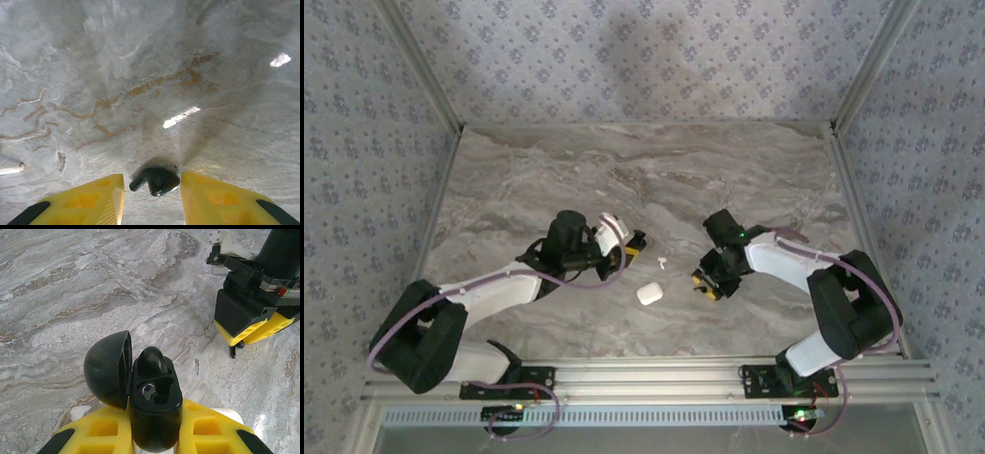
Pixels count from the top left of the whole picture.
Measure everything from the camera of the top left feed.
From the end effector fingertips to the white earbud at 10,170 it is 0.110 metres.
